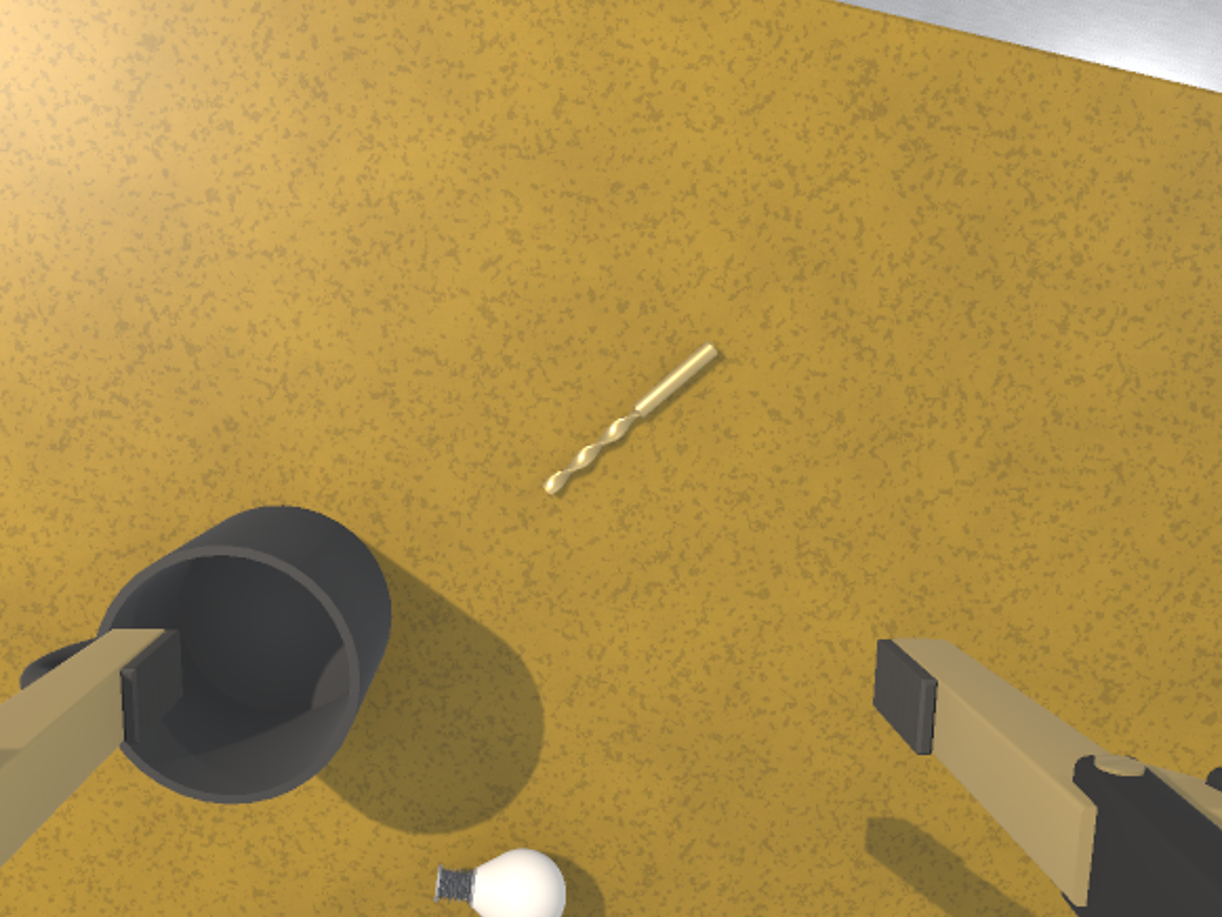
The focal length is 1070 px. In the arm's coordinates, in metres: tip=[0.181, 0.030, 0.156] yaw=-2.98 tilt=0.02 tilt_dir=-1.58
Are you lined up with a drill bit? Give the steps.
Drill bit: at (638, 411)
Where the gripper would land: (526, 480)
Error right in the picture ≈ 0.040 m
Error up in the picture ≈ 0.026 m
Picture right, in the arm's axes = (cos(yaw), sin(yaw)) = (cos(-2.98), sin(-2.98)) = (-0.987, -0.161)
Picture up, in the arm's axes = (-sin(yaw), cos(yaw)) = (0.161, -0.987)
Move = error right · picture right + error up · picture up = 0.040 · (-0.987, -0.161) + 0.026 · (0.161, -0.987) = (-0.035, -0.032) m
New position = tip + move = (0.181, 0.030) + (-0.035, -0.032) = (0.146, -0.002) m
Distance to move = √((-0.035)² + (-0.032)²) = 0.047 m
Lined up (within 0.02 m)? 0.047 ≥ 0.02, so no
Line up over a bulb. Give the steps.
Bulb: at (510, 892)
Where the gripper would land: (526, 480)
Error right in the picture ≈ -0.004 m
Error up in the picture ≈ -0.145 m
Picture right, in the arm's axes = (cos(yaw), sin(yaw)) = (cos(-2.98), sin(-2.98)) = (-0.987, -0.161)
Picture up, in the arm's axes = (-sin(yaw), cos(yaw)) = (0.161, -0.987)
Move = error right · picture right + error up · picture up = -0.004 · (-0.987, -0.161) + (-0.145) · (0.161, -0.987) = (-0.019, 0.144) m
New position = tip + move = (0.181, 0.030) + (-0.019, 0.144) = (0.162, 0.174) m
Distance to move = √((-0.019)² + 0.144²) = 0.145 m
Lined up to begin with (within 0.02 m)? 0.145 ≥ 0.02, so no
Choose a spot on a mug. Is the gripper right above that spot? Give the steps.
Mug: at (255, 650)
Where the gripper would land: (526, 480)
Error right in the picture ≈ -0.100 m
Error up in the picture ≈ -0.064 m
Picture right, in the arm's axes = (cos(yaw), sin(yaw)) = (cos(-2.98), sin(-2.98)) = (-0.987, -0.161)
Picture up, in the arm's axes = (-sin(yaw), cos(yaw)) = (0.161, -0.987)
Move = error right · picture right + error up · picture up = -0.100 · (-0.987, -0.161) + (-0.064) · (0.161, -0.987) = (0.088, 0.079) m
New position = tip + move = (0.181, 0.030) + (0.088, 0.079) = (0.269, 0.109) m
Distance to move = √(0.088² + 0.079²) = 0.118 m
Lined up (within 0.02 m)? 0.118 ≥ 0.02, so no
